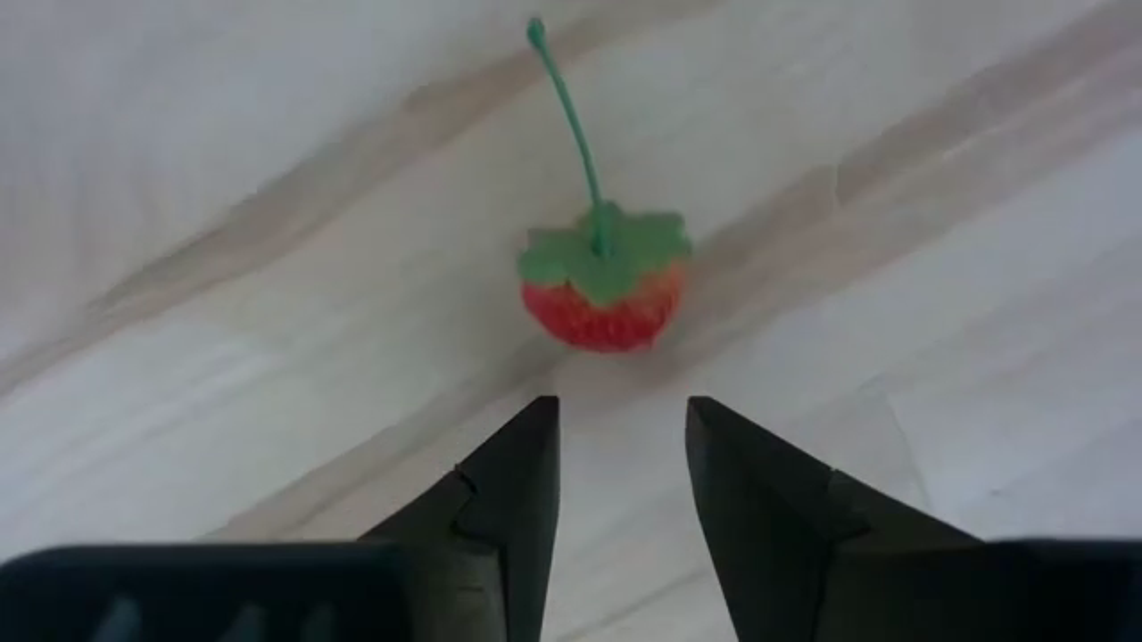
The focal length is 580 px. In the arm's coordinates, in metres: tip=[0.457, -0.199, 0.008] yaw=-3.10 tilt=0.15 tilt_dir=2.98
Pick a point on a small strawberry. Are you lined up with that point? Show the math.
Small strawberry: at (600, 268)
Going straight down, the gripper lands at: (620, 406)
Gap right in the image ≈ -0.005 m
Gap up in the image ≈ 0.030 m
Image right, in the arm's axes = (cos(yaw), sin(yaw)) = (cos(-3.10), sin(-3.10)) = (-0.999, -0.042)
Image up, in the arm's axes = (-sin(yaw), cos(yaw)) = (0.042, -0.999)
Move = gap right * image right + gap up * image up = -0.005 * (-0.999, -0.042) + 0.030 * (0.042, -0.999) = (0.006, -0.030) m
Goal = tip + move = (0.457, -0.199) + (0.006, -0.030) = (0.463, -0.229) m
Distance to move = sqrt(0.006^2 + (-0.030)^2) = 0.031 m
Lined up (within 0.02 m)? 0.031 >= 0.02, so no
